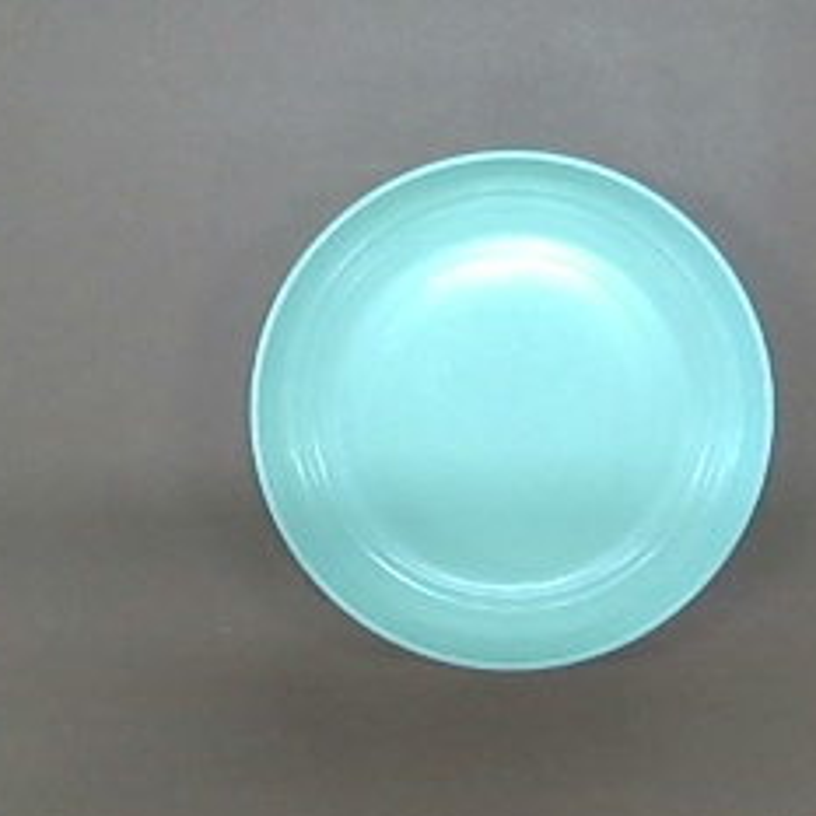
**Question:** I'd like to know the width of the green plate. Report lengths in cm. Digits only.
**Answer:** 19.6

